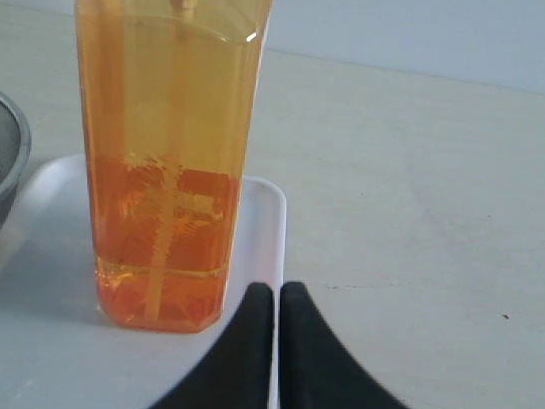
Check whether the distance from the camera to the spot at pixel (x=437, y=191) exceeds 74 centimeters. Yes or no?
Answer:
No.
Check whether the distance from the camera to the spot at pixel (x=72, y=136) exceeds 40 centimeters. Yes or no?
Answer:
Yes.
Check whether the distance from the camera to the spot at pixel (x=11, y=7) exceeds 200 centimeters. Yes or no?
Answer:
No.
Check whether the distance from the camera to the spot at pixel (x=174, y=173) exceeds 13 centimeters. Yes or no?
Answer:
Yes.
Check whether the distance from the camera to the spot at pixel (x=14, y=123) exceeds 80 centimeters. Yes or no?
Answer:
No.
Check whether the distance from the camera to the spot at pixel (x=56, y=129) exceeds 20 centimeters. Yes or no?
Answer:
Yes.
